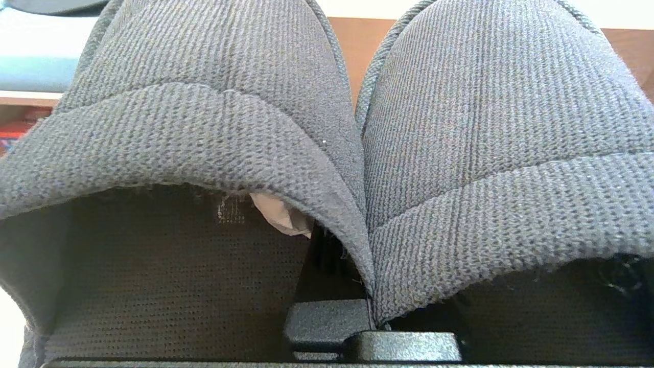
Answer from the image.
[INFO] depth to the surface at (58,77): 65.9 centimetres
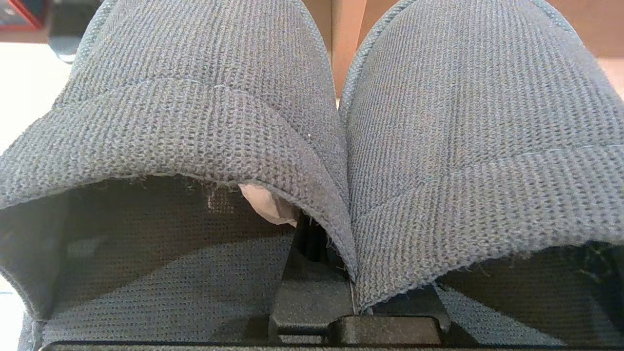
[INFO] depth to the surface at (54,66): 67.0 centimetres
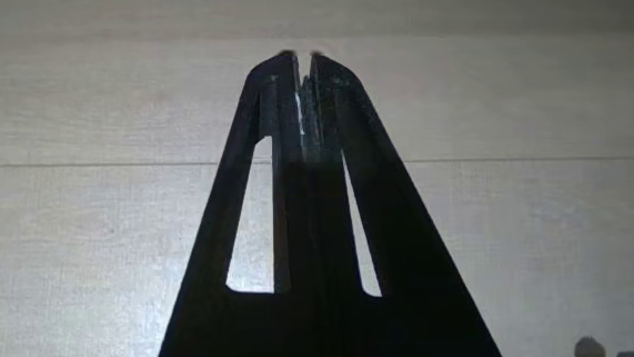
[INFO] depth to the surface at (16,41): 68.4 centimetres
